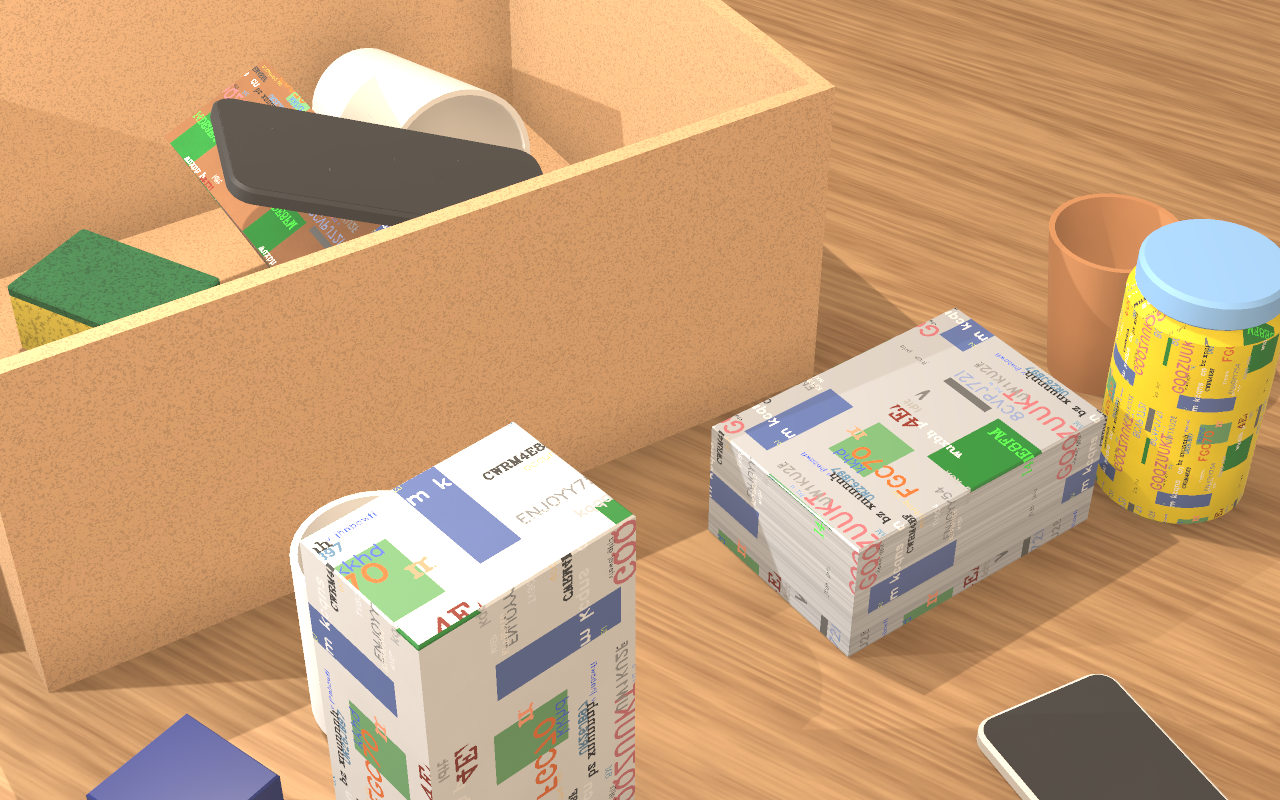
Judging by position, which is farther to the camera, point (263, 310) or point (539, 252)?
point (539, 252)

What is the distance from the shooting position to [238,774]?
0.775m

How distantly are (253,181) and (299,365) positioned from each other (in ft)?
0.300

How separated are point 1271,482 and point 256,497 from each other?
0.475 meters

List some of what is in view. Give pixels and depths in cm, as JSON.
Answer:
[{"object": "box", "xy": [902, 477], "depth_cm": 88.4}, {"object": "jar", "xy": [1191, 371], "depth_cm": 89.1}]

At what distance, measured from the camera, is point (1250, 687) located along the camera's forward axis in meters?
0.879

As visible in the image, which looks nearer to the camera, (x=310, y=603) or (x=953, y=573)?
(x=310, y=603)

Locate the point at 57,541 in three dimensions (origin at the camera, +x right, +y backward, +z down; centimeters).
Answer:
(-23.5, -82.9, 5.7)

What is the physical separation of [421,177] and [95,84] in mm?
225

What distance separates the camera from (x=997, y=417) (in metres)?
0.914

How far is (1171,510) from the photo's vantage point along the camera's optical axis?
94.3 centimetres

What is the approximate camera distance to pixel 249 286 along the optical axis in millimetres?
811

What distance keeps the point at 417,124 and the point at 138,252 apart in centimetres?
18.3

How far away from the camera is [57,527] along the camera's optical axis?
825 mm

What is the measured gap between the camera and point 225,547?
0.881 metres

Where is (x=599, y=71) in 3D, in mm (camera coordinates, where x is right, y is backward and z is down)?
(-22, -1105, -177)

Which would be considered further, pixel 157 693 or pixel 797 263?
pixel 797 263

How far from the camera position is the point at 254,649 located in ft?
2.929
